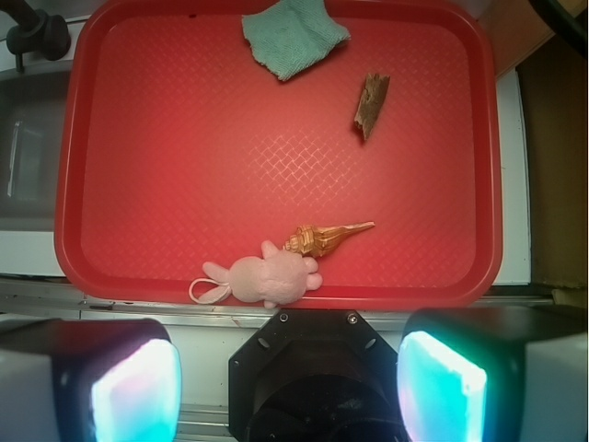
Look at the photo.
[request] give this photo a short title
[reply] odds and ends on a tray
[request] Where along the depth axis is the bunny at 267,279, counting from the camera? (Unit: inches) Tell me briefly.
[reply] 9.8 inches, roughly.
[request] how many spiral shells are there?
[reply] just one
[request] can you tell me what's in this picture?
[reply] a red tray holds a teal cloth, a piece of bark or wood, a pointed spiral shell and a pale pink plush toy, with a robot gripper at the bottom edge.
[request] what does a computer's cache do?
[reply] it keeps often-used data close at hand so it can be fetched faster.
